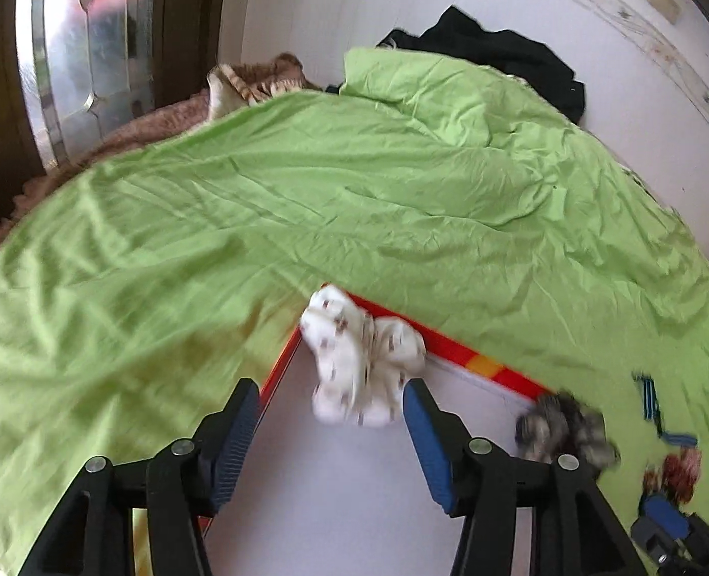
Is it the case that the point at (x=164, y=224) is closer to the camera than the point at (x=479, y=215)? yes
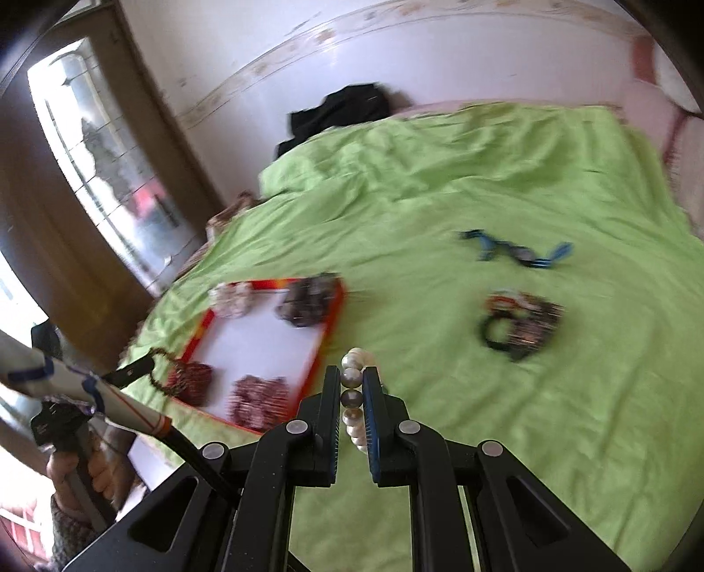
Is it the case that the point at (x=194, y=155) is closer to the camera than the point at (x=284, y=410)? no
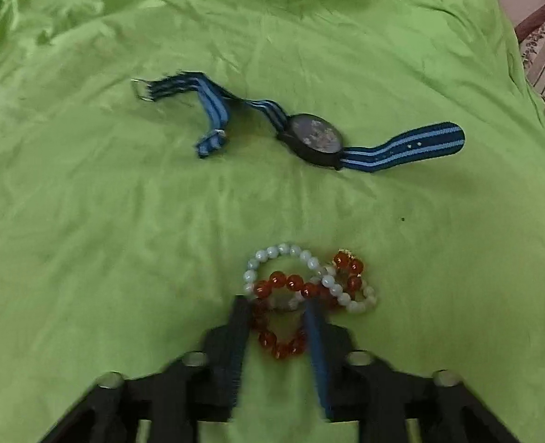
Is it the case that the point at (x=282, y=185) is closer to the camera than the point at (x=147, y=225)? no
